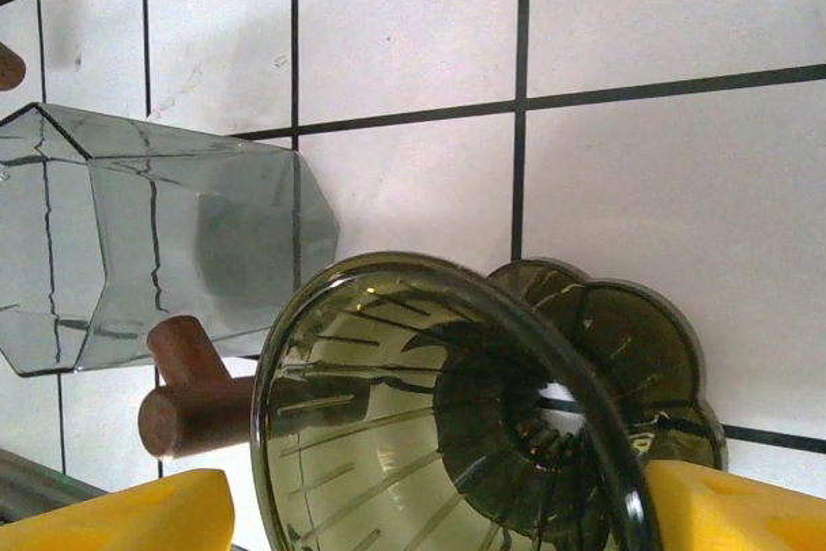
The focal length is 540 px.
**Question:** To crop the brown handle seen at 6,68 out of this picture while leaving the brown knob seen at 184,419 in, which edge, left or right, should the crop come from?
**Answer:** left

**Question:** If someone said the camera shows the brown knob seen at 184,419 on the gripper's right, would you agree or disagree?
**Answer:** disagree

